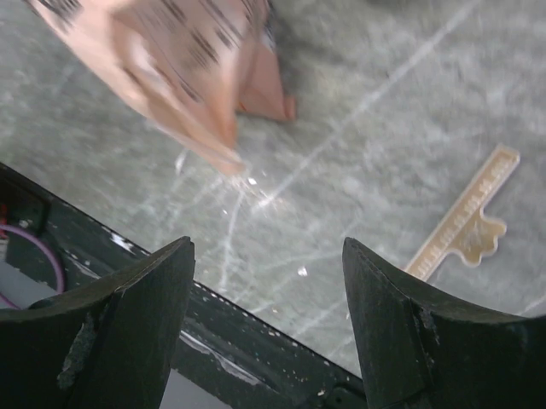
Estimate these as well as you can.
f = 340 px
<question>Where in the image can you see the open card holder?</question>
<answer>No open card holder in view, so I can't say.</answer>
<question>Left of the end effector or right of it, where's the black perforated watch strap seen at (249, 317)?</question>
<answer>I can't see the black perforated watch strap here.</answer>
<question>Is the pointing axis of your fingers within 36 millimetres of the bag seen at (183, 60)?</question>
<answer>No.</answer>
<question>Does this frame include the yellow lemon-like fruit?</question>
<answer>No.</answer>
